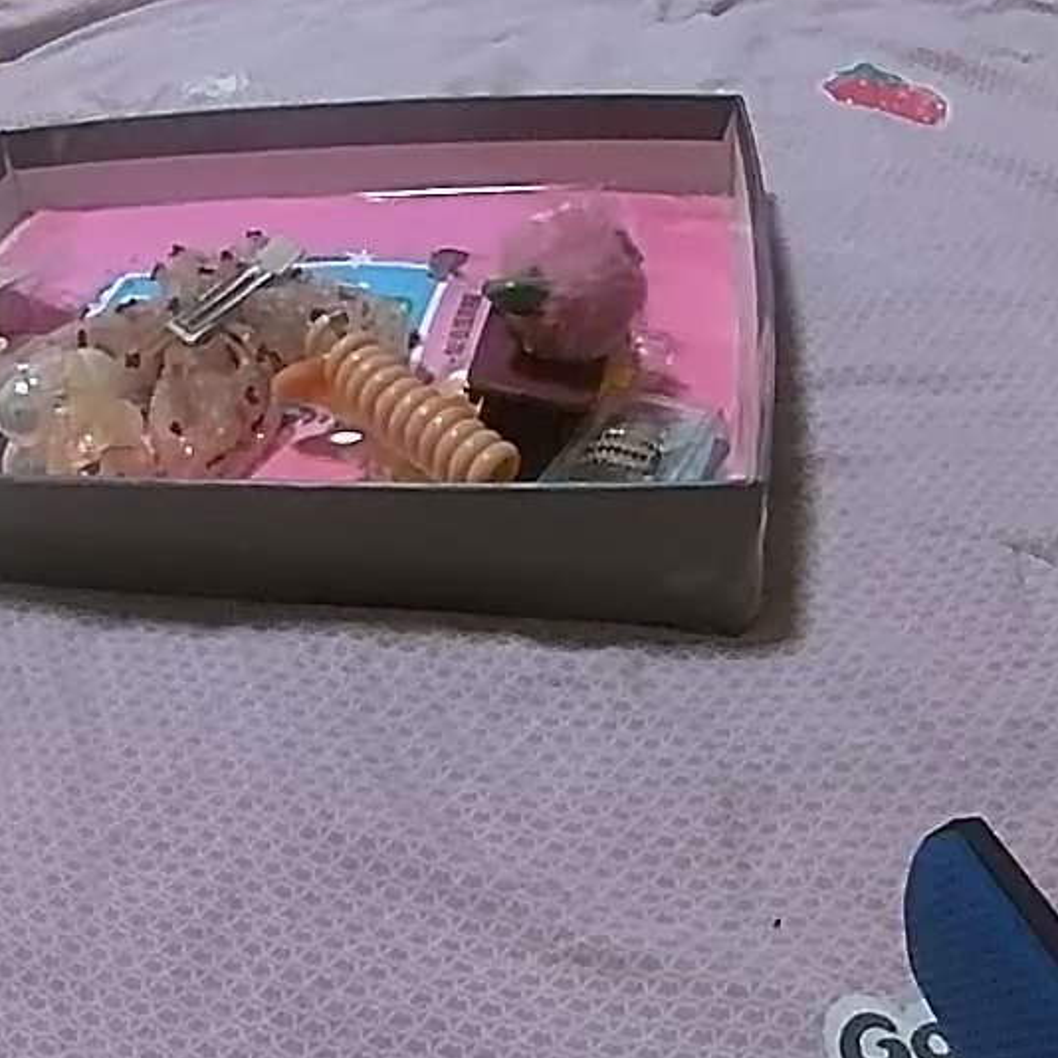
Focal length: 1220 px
Q1. Ignore everything else; how wide is the pink pompom at column 575, row 278? [cm] Format: JSON
A1. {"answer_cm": 3.4}

Q2. I want to know how far the pink pompom at column 575, row 278 is from the camera. [cm] Format: JSON
A2. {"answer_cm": 27.9}

Q3. Tell me the distance between the shallow dark box at column 585, row 545 and the pink pompom at column 575, row 278. [cm] Format: JSON
A3. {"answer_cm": 6.5}

